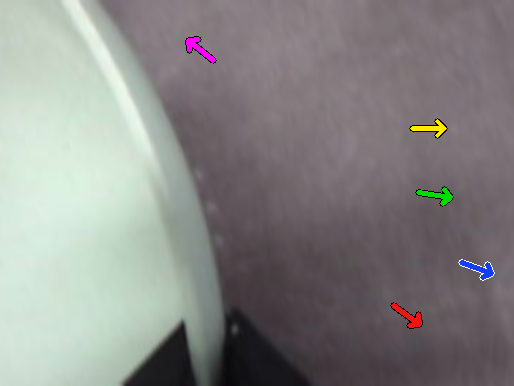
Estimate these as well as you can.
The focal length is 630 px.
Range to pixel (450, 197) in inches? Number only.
13.3

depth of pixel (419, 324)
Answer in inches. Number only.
13.4

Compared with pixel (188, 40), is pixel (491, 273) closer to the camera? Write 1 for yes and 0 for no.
1

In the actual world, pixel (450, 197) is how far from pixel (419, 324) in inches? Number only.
2.7

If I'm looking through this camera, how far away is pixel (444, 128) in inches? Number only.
13.4

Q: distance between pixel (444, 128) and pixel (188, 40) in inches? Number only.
7.8

